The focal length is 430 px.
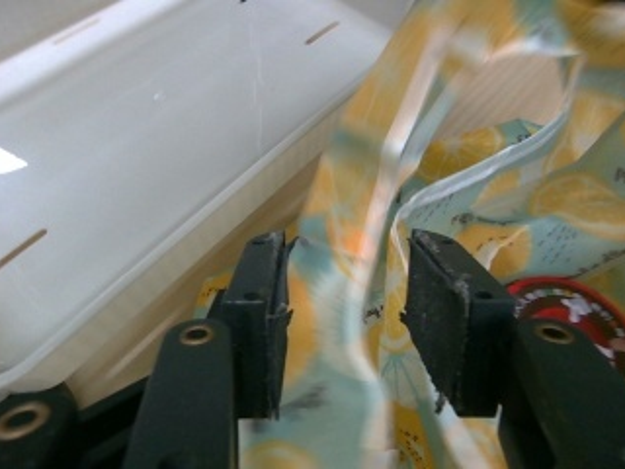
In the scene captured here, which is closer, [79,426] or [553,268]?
[79,426]

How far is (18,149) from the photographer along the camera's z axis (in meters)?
0.235

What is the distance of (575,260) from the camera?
0.209 meters

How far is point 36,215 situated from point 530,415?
0.769ft

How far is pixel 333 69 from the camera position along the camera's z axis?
10.98 inches

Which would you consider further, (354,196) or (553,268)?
(553,268)

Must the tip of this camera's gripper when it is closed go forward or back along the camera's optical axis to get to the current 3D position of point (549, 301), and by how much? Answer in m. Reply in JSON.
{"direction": "forward", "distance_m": 0.064}

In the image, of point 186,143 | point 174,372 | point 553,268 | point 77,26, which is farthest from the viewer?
point 77,26

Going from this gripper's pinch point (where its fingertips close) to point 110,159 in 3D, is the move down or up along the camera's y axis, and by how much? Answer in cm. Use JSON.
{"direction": "up", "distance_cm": 4.9}

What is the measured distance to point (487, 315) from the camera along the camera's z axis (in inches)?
2.89

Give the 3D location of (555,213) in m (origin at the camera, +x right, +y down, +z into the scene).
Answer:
(0.123, -0.010, 0.212)

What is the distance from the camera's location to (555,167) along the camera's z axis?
21.3 centimetres

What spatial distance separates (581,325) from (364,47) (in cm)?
21.6

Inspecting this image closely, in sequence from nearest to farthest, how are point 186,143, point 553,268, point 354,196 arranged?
point 354,196 → point 553,268 → point 186,143

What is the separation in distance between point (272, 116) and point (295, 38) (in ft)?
0.241

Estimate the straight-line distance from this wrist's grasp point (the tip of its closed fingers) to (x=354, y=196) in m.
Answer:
0.055

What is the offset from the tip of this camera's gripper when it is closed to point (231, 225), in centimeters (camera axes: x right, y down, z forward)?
(-5.1, -1.2, 10.0)

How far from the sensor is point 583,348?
0.064 meters

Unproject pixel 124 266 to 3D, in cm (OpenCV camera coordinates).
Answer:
(-9.1, 1.6, 20.5)

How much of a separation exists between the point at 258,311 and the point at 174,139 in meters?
0.197

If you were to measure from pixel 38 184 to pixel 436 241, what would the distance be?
21.6 cm

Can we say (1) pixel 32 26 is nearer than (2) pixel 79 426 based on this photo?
No

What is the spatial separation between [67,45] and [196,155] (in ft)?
0.418

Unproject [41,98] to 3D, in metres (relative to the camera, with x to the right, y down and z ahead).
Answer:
(-0.163, -0.082, 0.254)

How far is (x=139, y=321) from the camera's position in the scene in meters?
0.232

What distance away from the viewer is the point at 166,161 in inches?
9.35

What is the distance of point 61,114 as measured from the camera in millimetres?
249
